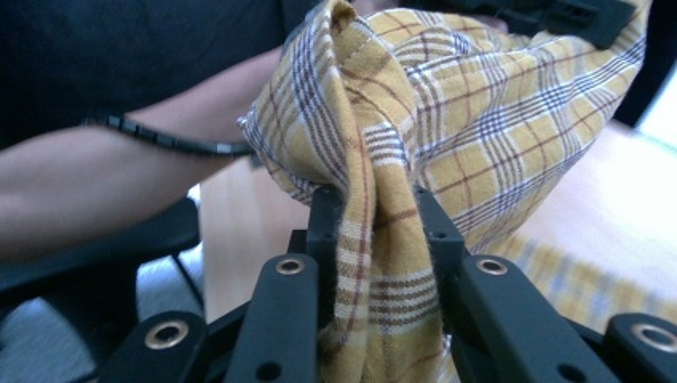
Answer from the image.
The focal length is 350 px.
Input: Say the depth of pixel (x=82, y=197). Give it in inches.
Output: That's 9.4 inches.
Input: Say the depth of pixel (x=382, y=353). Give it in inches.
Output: That's 3.1 inches.
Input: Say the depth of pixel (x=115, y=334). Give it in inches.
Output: That's 14.9 inches.
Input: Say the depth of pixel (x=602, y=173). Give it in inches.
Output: That's 16.3 inches.
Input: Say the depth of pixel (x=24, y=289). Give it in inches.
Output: That's 11.6 inches.
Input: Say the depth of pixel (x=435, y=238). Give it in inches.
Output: That's 3.1 inches.
